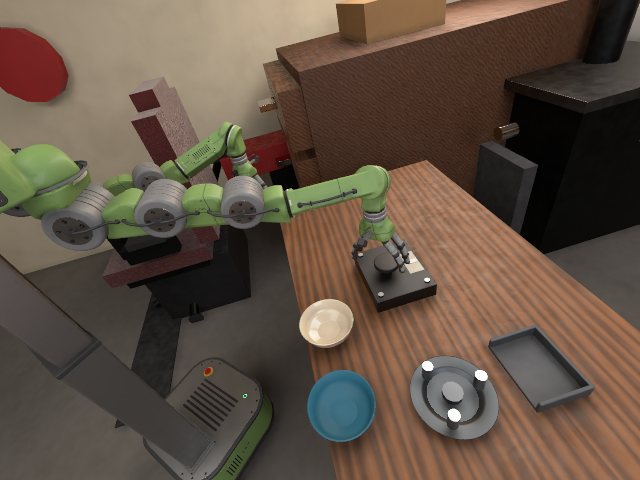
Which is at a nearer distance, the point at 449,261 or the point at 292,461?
the point at 449,261

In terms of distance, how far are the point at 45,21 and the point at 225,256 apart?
1.928 metres

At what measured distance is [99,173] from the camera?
8.707 ft

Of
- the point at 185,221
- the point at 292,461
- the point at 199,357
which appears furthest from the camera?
the point at 199,357

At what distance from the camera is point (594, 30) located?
5.266 ft

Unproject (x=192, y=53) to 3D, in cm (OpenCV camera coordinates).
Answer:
(-93.6, -136.9, 230.7)

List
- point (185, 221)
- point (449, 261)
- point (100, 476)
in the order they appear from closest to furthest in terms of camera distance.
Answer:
point (185, 221), point (449, 261), point (100, 476)

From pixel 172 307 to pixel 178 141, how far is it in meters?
1.125

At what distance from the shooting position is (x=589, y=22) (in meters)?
1.659

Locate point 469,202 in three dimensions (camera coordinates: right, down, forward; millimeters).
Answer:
(577, -145, 1212)

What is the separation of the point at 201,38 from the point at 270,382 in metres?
2.371

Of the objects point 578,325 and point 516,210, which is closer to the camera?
point 578,325

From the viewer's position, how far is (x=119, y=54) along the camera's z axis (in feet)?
7.275

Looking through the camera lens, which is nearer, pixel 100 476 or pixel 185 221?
pixel 185 221

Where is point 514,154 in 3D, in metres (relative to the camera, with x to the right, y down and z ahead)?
(1.106, -0.486, 1.786)

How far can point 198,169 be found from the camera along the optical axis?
1.080 m

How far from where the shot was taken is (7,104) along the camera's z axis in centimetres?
224.5

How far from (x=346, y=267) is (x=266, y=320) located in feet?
3.777

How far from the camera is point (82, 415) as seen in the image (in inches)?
70.01

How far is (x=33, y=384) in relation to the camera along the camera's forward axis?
2.011 meters

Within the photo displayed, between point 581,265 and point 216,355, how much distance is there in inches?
89.82

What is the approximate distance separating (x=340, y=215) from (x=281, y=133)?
130.2cm

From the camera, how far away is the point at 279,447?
1.460 m
